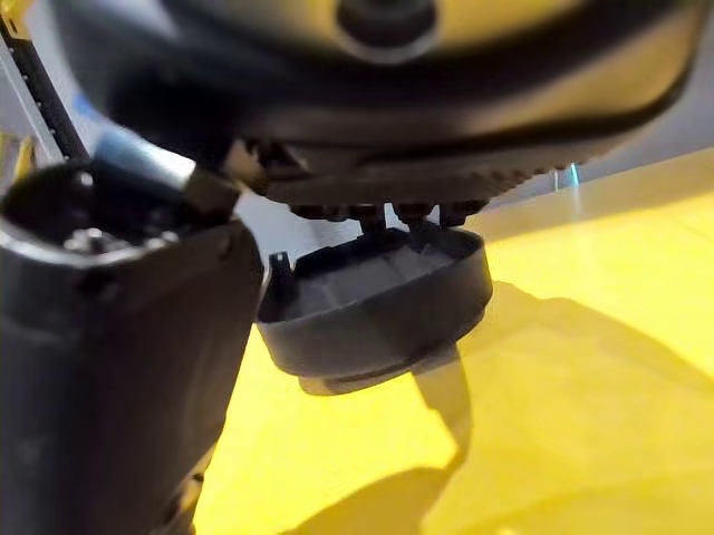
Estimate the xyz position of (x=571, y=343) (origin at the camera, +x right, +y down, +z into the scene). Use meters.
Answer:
(0.080, 0.027, 0.131)

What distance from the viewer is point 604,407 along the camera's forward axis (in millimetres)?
101

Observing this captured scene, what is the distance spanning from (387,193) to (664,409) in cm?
10.1

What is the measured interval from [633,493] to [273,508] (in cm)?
9.4

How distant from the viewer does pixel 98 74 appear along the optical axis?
46 mm

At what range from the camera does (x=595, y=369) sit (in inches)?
4.58

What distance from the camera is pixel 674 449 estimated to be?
83 millimetres

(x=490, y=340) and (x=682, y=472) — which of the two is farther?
(x=490, y=340)

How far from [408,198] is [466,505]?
0.263ft

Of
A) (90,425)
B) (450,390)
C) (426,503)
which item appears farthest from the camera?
(450,390)

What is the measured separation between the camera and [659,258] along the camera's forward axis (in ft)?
0.567

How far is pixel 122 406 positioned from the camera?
0.157 feet

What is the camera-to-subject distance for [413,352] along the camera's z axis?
142 millimetres

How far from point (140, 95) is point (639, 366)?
151 mm

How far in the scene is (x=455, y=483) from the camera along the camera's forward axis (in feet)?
0.307

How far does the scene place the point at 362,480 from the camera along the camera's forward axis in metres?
0.099

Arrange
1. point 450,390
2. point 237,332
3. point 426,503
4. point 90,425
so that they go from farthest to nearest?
point 450,390, point 426,503, point 237,332, point 90,425

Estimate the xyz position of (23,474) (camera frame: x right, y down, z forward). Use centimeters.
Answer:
(-4.6, 2.7, 4.2)

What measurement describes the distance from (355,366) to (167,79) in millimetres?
118

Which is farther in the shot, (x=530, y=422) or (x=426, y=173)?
(x=530, y=422)

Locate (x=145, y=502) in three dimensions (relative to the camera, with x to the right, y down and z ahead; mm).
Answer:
(-37, 38, 54)

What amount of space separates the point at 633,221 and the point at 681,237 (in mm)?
53

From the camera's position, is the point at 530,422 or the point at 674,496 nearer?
the point at 674,496
